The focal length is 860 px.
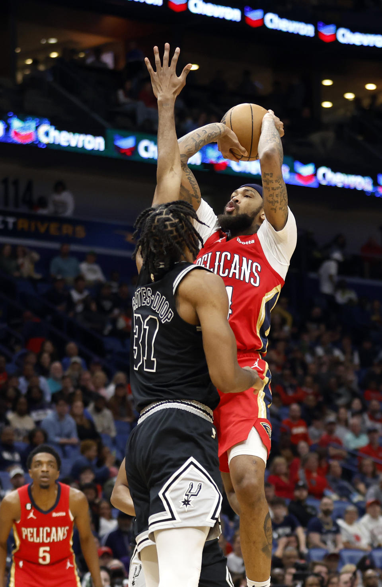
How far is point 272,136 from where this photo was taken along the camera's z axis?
15.9 ft

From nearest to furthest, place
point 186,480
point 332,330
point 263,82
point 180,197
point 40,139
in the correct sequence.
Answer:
point 186,480 < point 180,197 < point 40,139 < point 332,330 < point 263,82

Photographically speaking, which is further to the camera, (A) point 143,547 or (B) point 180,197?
(B) point 180,197

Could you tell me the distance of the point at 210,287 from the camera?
3.52m

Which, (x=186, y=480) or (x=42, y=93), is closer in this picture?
(x=186, y=480)

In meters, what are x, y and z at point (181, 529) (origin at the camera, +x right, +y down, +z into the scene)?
(-0.04, 0.94, 3.43)

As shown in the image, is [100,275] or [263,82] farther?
[263,82]

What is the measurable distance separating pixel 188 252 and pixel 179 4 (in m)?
14.9

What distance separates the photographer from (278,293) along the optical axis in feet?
16.3

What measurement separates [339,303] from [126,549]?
11197 mm

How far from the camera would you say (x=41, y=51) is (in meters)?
20.3

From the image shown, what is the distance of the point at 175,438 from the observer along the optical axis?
3551mm

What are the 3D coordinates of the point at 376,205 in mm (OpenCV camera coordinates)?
(4615, -2181, 21391)

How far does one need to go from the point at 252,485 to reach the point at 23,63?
56.7 feet

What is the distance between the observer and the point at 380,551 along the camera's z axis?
1066cm

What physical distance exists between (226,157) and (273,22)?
1454 cm

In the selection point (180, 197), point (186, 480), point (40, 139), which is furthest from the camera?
point (40, 139)

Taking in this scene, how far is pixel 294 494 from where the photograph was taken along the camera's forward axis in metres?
11.4

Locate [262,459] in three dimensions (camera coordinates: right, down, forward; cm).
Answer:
(37, 85, 443)

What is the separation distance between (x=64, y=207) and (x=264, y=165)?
12769 mm

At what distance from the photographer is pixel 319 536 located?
10500 mm

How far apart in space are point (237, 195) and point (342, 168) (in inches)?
553

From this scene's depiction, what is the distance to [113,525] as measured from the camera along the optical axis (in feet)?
31.2
